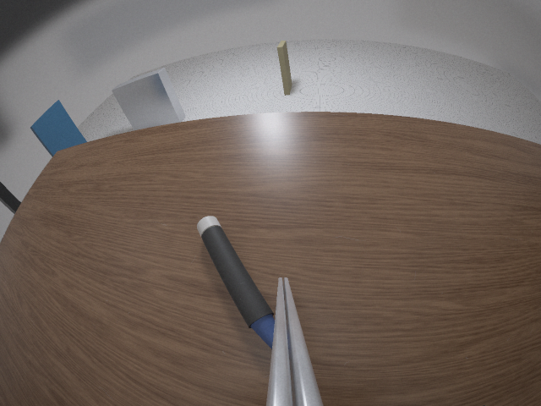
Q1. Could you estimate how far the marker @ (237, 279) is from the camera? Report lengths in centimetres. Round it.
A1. 13 centimetres

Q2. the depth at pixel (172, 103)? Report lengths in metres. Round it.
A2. 1.92 metres

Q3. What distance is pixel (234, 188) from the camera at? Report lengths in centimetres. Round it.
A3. 20 centimetres

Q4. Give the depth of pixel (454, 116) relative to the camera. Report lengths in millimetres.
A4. 1564 millimetres

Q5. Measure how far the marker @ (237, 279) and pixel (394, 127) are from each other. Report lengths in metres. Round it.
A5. 0.23 metres

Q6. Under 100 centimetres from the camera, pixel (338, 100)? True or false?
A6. false

